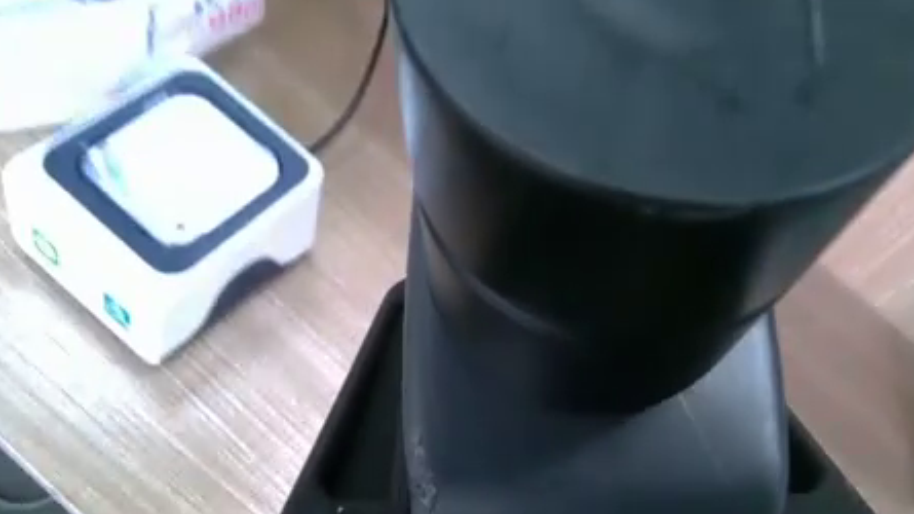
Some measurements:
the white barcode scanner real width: 127 millimeters
